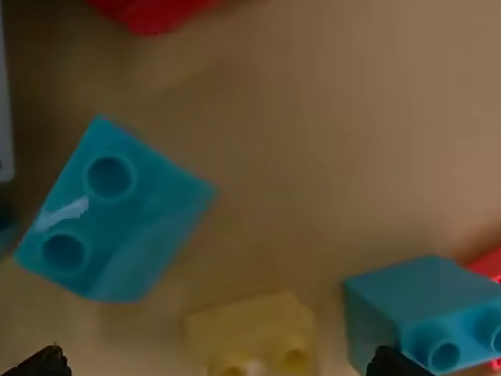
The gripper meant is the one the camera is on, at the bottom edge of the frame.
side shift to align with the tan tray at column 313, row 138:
27 millimeters to the right
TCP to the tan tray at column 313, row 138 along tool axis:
35 millimeters
